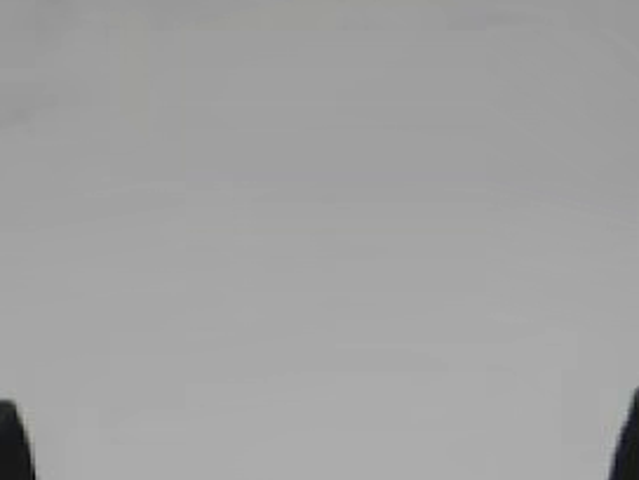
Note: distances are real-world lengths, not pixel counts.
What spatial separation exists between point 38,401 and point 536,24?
0.833 feet

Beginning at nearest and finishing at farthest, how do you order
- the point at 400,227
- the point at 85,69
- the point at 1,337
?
the point at 1,337 < the point at 400,227 < the point at 85,69

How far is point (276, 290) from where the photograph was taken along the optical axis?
0.40 meters

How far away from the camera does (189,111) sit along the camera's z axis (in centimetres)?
45.3

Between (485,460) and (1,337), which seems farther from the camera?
(1,337)

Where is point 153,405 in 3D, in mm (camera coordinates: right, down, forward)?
(-54, 54, 375)

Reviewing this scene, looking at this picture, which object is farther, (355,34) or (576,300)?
(355,34)

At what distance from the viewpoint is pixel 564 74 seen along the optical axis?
46.4cm

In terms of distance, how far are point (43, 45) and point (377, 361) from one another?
200 millimetres

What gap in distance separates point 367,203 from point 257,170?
4.4 cm

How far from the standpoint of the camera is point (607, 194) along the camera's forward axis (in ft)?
1.40

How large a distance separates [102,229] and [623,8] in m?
0.24

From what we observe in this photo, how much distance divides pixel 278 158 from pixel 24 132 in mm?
98

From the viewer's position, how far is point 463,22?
48.3 centimetres

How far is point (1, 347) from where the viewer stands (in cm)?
38.9

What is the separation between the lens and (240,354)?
38.7cm

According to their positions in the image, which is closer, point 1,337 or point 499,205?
point 1,337

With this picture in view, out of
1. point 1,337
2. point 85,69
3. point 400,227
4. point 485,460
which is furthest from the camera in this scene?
point 85,69

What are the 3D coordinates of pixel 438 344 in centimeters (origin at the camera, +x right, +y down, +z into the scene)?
(4.0, 3.5, 38.8)

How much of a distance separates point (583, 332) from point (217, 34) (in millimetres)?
197

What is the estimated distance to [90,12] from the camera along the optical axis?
48.6 cm

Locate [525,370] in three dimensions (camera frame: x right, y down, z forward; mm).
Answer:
(69, 43, 382)

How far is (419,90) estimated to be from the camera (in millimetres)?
459
